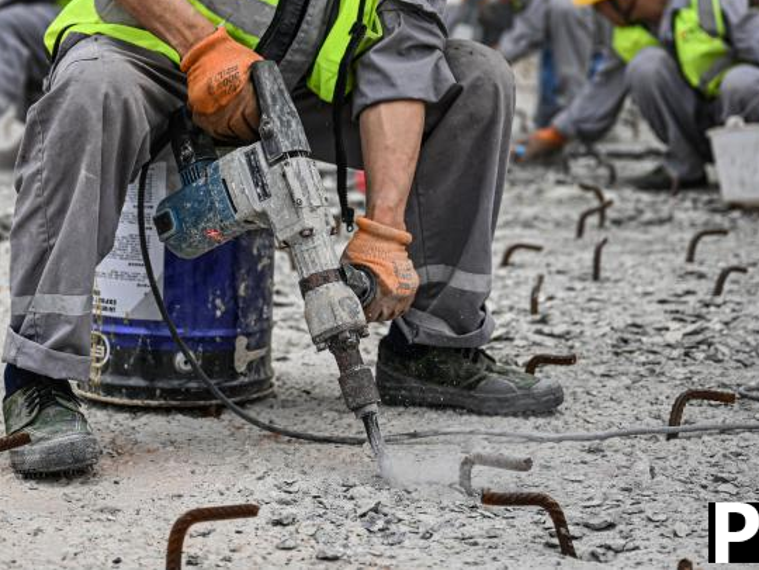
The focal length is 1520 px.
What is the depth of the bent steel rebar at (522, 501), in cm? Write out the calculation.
Edges: (480, 493), (576, 554)
Physical size ≈ 18.6 cm
Apparent size = √((576 - 480)² + (554 - 493)²) = 114 px
Depth = focal length × physical size / apparent size = 1520 × 18.6 / 114 = 248.0 cm
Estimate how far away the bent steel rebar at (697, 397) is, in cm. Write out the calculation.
Edges: (666, 436), (737, 394)
Physical size ≈ 16.9 cm
Apparent size = √((737 - 666)² + (436 - 394)²) = 82 px
Depth = focal length × physical size / apparent size = 1520 × 16.9 / 82 = 313.3 cm
